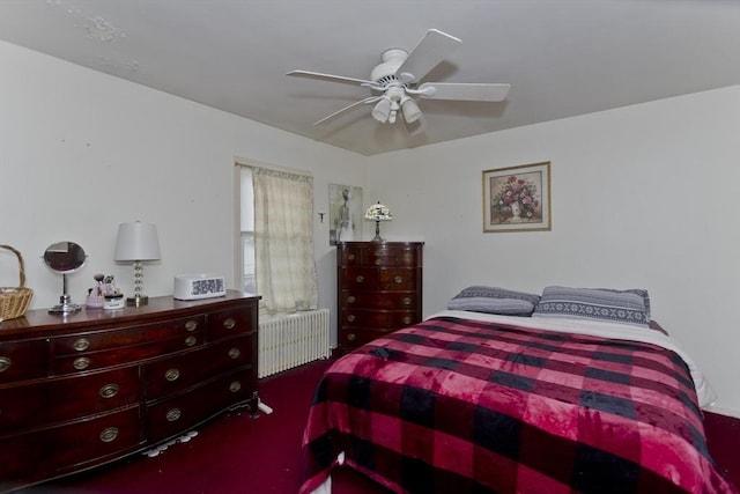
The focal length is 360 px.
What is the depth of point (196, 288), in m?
2.586
